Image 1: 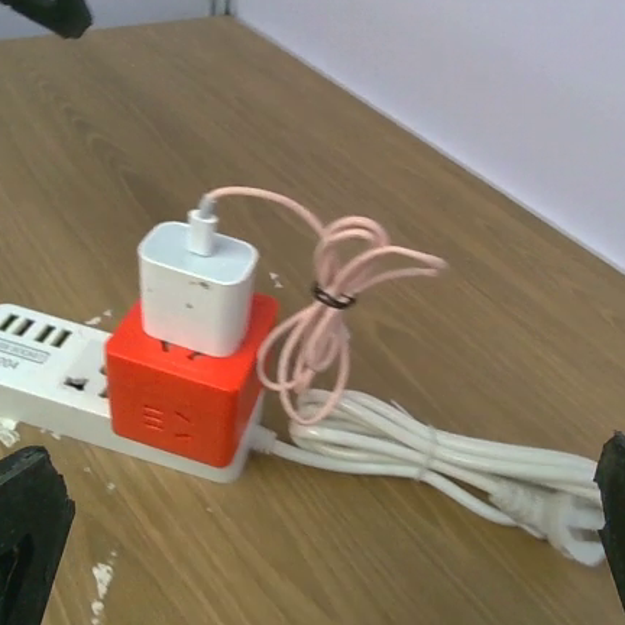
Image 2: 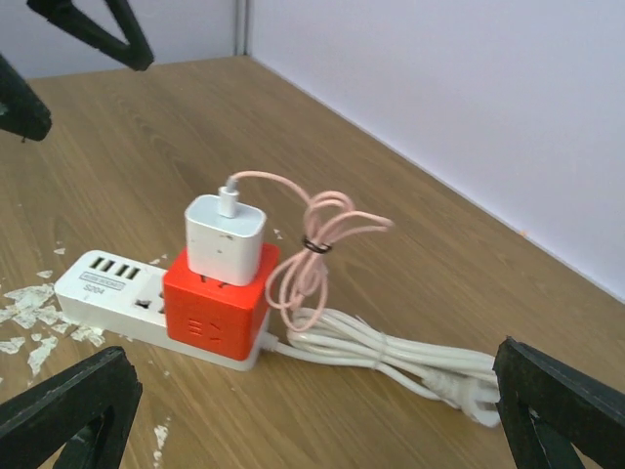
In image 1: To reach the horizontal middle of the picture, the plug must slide right.
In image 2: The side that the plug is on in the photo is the left.
